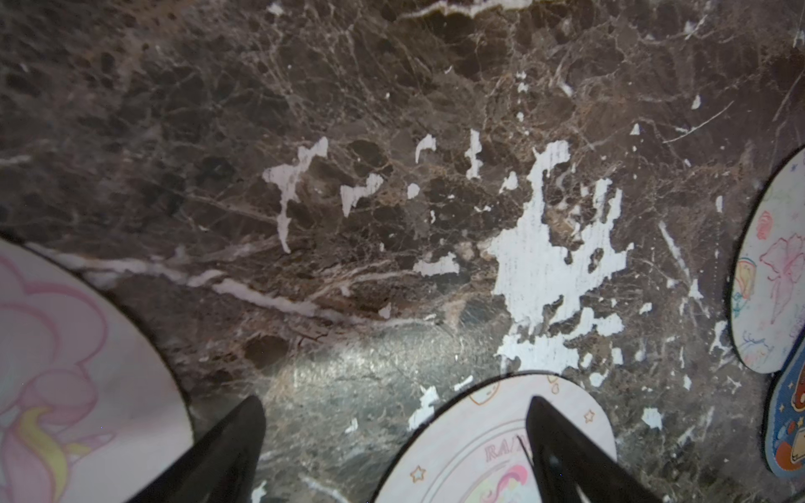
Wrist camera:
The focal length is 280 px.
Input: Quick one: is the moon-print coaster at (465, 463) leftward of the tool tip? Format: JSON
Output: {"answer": false}
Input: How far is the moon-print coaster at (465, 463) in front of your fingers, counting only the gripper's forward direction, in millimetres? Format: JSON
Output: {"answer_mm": 25}
